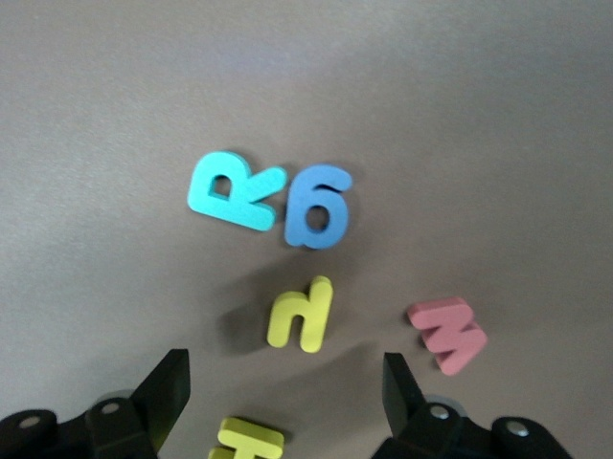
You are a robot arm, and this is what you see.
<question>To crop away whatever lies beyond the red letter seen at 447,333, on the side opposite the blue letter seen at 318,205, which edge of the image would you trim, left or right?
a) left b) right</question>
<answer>b</answer>
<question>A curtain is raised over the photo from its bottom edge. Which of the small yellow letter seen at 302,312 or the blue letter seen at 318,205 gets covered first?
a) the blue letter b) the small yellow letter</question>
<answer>b</answer>
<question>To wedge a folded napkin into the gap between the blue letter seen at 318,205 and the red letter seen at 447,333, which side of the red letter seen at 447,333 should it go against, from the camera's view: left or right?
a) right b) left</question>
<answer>b</answer>
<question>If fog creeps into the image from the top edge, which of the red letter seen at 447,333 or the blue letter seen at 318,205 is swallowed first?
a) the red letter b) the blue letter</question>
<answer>b</answer>
